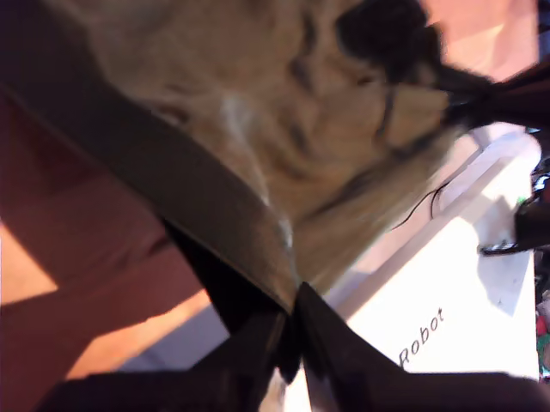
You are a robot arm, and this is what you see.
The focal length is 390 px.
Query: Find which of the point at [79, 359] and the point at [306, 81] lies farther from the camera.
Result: the point at [306, 81]
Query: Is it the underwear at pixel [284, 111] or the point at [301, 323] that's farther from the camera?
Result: the underwear at pixel [284, 111]
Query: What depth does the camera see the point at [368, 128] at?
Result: 289 mm
